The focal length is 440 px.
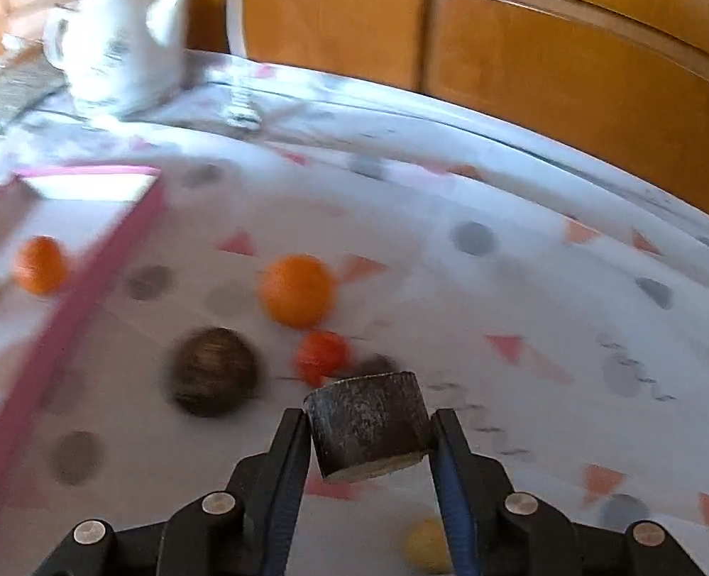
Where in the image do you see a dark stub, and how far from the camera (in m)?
(365, 425), 0.105 m

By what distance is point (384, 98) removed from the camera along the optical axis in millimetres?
412

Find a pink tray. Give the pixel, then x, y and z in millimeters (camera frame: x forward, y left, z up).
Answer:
(45,335), at (196, 171, -24)

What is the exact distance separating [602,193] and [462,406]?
9.46 inches

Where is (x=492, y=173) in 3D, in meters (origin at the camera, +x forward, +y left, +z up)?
(0.347, -0.115, 0.097)

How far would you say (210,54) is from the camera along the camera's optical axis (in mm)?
497

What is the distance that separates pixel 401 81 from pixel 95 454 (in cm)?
42.0

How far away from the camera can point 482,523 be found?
6.9cm

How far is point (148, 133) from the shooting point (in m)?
0.370

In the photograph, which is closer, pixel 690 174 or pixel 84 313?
pixel 84 313

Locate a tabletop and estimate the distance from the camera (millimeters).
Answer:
(556, 306), 262 millimeters

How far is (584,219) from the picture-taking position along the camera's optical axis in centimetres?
31.7

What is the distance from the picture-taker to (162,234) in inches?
11.56

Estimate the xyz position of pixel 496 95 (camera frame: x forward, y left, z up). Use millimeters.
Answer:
(374, -134, 186)

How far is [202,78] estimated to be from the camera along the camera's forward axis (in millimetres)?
491

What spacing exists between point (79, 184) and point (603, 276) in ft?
1.387

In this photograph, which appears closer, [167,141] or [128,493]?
[128,493]

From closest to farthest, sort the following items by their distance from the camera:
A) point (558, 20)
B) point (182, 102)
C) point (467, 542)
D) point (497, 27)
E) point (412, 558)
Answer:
point (467, 542) → point (412, 558) → point (558, 20) → point (497, 27) → point (182, 102)

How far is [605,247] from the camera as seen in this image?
26.6cm

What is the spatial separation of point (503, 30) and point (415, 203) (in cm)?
19.5

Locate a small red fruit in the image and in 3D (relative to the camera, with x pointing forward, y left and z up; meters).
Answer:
(323, 356), at (0.208, 0.015, -0.033)
